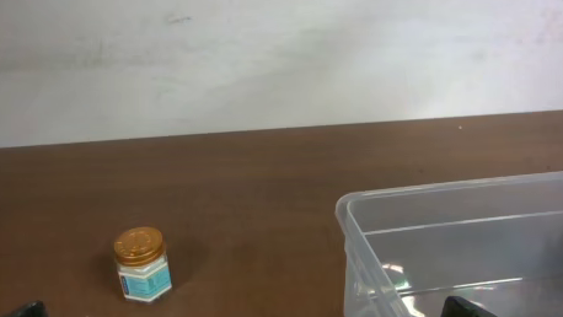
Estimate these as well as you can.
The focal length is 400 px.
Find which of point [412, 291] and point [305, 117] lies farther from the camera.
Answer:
Point [305, 117].
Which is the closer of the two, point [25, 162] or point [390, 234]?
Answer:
Point [390, 234].
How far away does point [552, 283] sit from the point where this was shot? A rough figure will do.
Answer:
34cm.
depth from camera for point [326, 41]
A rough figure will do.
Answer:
59cm.
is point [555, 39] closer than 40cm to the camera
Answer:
No.
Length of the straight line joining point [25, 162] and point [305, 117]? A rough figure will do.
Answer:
42cm.
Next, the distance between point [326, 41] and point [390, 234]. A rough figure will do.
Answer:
38cm.
